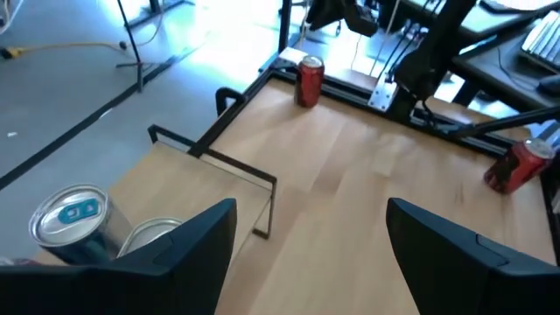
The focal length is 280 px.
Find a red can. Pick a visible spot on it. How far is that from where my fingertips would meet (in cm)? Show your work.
Where the fingertips would meet: at (308, 210), depth: about 11.0 cm
Red can: at (528, 157), depth: about 54.3 cm
Ahead = object depth - fingertip depth = 54.3 - 11.0 = 43.3 cm
Right of the fingertips: about 46.6 cm
Down from the fingertips: about -2.4 cm
Total distance = sqrt(ahead^2 + right^2 + down^2) = sqrt(43.3^2 + 46.6^2 + (-2.4)^2) = 63.7 cm
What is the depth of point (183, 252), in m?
0.065
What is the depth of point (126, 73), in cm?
211.2
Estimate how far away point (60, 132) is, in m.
1.687
